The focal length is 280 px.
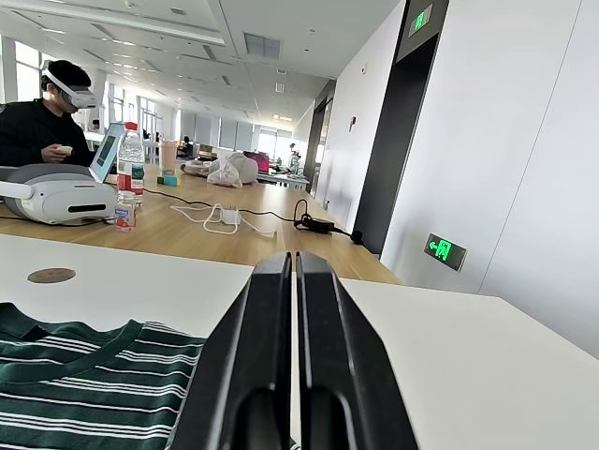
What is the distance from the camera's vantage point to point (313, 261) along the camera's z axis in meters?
0.09

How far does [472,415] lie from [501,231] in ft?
4.34

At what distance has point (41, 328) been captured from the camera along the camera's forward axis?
10.07 inches

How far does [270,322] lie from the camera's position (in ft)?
0.21

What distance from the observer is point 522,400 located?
29.9cm

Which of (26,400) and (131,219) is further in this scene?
(131,219)

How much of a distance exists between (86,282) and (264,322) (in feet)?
1.34

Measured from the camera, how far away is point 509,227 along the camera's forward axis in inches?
50.28

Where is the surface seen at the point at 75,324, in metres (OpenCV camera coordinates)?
(-0.216, 0.080, 0.274)

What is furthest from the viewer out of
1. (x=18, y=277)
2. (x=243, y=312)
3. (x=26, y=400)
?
(x=18, y=277)

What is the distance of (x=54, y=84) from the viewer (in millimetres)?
1325

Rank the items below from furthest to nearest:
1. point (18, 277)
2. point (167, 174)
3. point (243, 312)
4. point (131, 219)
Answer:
point (167, 174) > point (131, 219) > point (18, 277) > point (243, 312)

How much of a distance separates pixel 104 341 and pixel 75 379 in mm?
47

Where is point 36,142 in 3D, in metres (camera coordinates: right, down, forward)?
(-1.237, -0.472, 1.328)

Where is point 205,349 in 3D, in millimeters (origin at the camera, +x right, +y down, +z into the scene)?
(-20, 23, 61)

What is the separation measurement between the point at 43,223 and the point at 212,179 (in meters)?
0.92

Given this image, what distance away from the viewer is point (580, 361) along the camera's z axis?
1.299 ft

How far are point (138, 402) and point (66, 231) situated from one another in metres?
0.46

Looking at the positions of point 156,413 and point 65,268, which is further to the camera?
point 65,268

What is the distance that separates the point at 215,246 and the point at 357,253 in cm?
35.0

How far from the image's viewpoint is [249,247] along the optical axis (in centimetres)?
62.9

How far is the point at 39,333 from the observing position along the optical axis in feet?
0.84

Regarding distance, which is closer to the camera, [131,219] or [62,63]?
[131,219]
